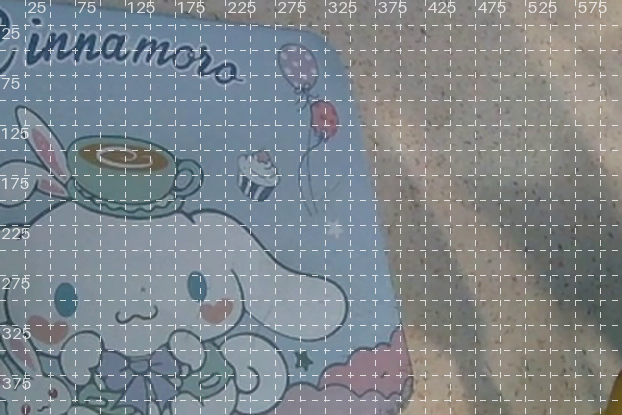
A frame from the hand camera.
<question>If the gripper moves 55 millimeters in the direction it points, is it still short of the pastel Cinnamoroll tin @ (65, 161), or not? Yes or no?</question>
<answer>yes</answer>
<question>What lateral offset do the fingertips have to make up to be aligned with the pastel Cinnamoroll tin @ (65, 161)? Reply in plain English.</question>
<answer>In the left-right direction, the pastel Cinnamoroll tin @ (65, 161) is displaced from the claw by 55 millimeters to the left.</answer>
